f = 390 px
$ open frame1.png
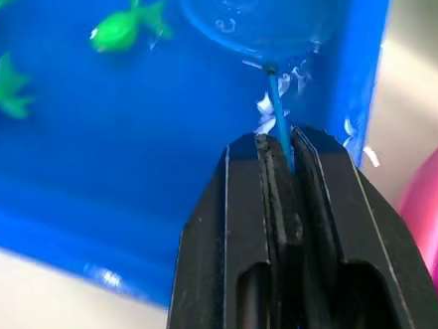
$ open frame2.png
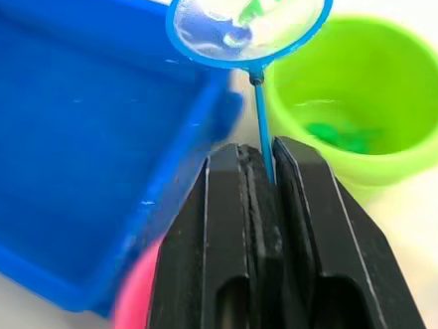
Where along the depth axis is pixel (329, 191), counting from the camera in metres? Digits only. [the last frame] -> 0.067
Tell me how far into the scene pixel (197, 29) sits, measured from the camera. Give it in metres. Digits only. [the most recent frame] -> 0.163
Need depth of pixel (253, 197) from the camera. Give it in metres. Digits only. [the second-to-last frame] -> 0.066
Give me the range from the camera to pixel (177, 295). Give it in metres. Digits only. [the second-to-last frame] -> 0.058
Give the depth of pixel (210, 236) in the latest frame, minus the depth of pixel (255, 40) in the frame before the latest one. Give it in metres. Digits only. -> -0.100
